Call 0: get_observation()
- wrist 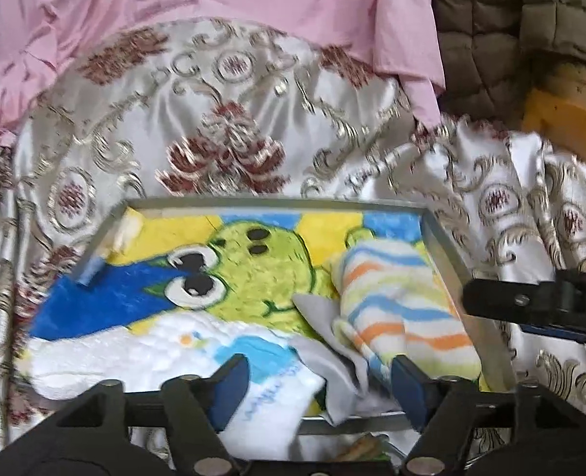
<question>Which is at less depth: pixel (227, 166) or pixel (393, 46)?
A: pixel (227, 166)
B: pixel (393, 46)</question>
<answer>A</answer>
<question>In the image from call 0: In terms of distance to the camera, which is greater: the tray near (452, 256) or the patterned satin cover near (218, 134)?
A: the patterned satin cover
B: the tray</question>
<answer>A</answer>
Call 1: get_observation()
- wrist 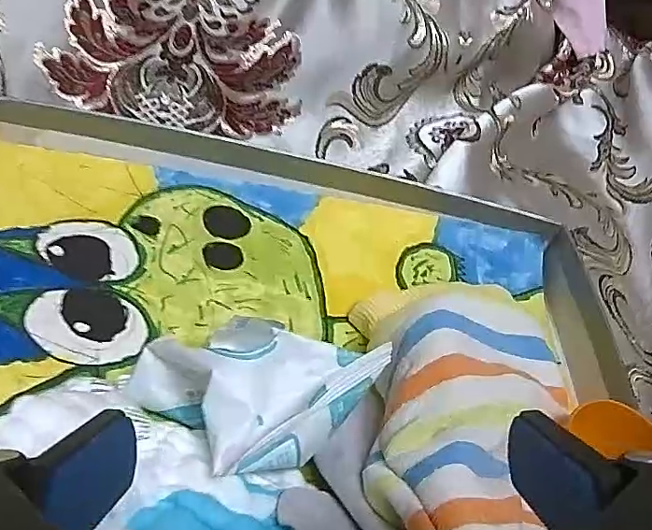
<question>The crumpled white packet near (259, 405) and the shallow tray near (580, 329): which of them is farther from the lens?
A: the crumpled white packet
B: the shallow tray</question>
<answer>B</answer>
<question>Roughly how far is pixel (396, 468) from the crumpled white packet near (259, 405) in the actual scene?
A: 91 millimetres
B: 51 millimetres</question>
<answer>B</answer>
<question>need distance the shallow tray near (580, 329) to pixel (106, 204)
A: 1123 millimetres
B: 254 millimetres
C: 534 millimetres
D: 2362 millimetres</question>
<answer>B</answer>
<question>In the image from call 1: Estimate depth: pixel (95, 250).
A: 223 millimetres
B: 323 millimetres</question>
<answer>B</answer>
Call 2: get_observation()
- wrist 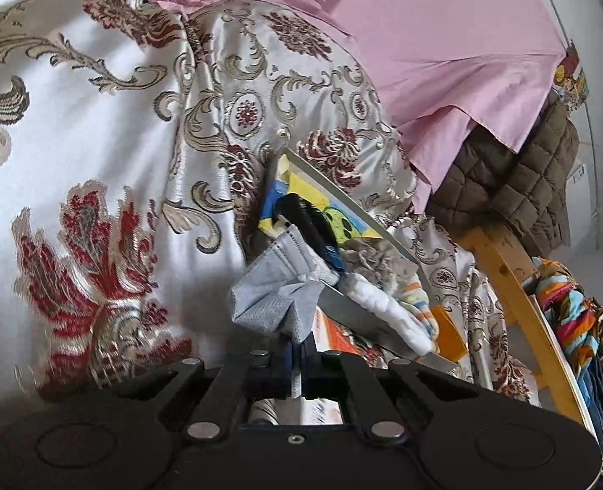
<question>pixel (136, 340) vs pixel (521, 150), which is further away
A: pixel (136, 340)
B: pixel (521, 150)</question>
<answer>B</answer>
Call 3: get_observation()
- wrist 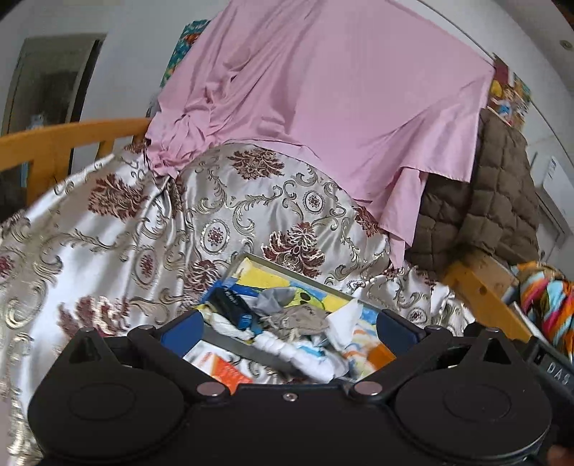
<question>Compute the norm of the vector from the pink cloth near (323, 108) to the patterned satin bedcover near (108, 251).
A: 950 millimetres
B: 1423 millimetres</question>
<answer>A</answer>
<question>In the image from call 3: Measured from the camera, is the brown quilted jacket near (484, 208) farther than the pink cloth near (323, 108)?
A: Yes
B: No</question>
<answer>B</answer>
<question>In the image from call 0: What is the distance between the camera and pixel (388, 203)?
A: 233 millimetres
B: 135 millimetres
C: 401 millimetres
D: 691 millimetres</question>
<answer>C</answer>
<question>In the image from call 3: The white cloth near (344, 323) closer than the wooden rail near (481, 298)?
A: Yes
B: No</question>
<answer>A</answer>
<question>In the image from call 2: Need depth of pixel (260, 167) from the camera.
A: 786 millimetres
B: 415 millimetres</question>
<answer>B</answer>
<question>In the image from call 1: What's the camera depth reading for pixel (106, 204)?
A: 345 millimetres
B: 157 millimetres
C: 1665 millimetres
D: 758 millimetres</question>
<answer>A</answer>
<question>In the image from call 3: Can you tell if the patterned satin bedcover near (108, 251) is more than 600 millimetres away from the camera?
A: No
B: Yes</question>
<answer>A</answer>
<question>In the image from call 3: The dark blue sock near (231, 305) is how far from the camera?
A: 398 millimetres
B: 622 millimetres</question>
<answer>A</answer>
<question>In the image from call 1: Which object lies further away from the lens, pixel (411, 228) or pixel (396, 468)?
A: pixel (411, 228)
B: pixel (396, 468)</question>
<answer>A</answer>
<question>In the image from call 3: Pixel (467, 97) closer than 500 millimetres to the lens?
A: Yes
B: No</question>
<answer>B</answer>
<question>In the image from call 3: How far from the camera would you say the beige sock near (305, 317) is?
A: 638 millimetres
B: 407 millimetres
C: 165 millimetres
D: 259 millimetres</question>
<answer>B</answer>
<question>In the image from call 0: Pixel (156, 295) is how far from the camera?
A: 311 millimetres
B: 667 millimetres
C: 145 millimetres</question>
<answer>A</answer>
